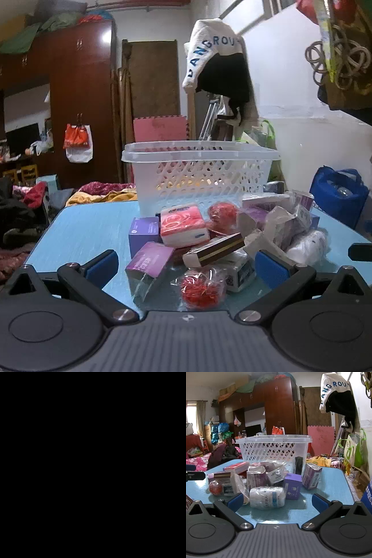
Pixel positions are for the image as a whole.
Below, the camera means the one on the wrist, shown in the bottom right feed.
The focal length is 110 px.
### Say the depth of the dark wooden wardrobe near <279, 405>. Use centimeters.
around 229.4 centimeters

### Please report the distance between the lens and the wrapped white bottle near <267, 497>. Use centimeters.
around 19.9 centimeters

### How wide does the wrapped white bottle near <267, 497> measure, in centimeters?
around 4.5 centimeters

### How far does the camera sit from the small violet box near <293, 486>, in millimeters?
around 227 millimeters

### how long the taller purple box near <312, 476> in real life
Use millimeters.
around 68 millimeters

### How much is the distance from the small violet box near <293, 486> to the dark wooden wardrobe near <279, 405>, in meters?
around 2.597 meters

